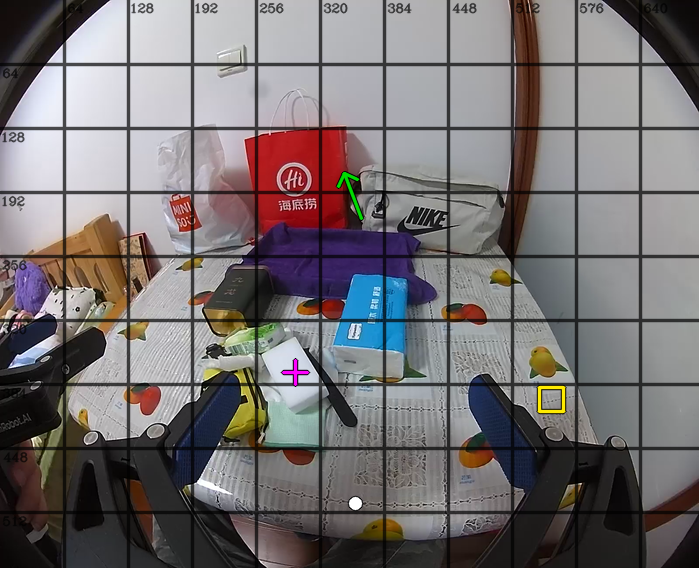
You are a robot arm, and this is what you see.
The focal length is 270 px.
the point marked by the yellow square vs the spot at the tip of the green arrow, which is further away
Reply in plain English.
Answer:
In this photo, of the point marked by the yellow square and the spot at the tip of the green arrow, the more distant one is the spot at the tip of the green arrow.
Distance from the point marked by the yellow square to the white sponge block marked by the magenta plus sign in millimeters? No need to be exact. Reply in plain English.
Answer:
The actual distance between the white sponge block marked by the magenta plus sign and the point marked by the yellow square is close to 353 mm.
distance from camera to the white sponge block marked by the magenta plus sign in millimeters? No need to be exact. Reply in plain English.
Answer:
From the viewpoint of this photo, the white sponge block marked by the magenta plus sign is 298 mm away.
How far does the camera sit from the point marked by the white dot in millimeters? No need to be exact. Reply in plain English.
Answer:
The point marked by the white dot appears at a camera distance of 215 mm.
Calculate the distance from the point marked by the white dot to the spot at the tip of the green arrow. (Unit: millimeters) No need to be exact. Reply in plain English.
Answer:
The distance of the point marked by the white dot from the spot at the tip of the green arrow is about 634 mm.
